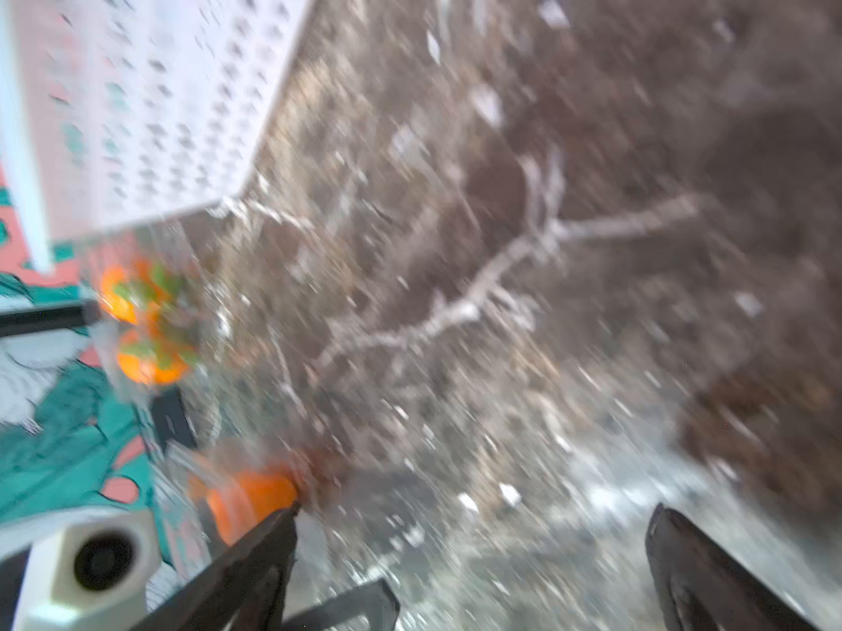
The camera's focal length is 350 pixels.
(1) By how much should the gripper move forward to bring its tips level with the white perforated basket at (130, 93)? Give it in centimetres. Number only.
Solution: 10.7
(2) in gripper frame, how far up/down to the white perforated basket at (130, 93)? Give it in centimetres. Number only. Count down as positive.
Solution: -10.2
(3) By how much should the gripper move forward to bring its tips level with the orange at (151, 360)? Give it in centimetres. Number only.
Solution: 22.4
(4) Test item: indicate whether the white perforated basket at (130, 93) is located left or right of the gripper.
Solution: left
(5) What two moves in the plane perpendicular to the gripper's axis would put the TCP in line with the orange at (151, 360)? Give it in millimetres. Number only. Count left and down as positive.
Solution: [309, 92]
